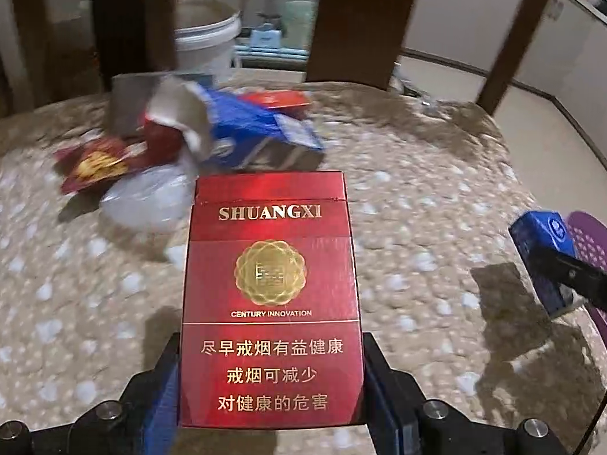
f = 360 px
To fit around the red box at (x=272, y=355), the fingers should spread 0.053 meters.
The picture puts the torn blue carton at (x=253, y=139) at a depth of 0.228 meters.
